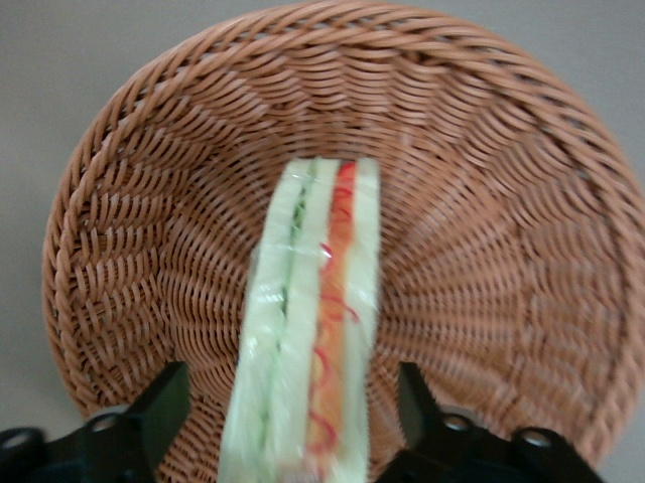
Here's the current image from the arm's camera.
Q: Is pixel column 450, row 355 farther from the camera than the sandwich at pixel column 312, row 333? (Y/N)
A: Y
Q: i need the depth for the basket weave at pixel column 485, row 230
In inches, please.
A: ~8.3 inches
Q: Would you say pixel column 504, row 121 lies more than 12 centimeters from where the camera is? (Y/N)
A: Y
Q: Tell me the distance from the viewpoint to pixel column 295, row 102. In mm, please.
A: ~192 millimeters
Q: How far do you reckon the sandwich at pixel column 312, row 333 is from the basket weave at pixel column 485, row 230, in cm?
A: ~12.3 centimeters
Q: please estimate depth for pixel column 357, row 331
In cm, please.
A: ~14.4 centimeters
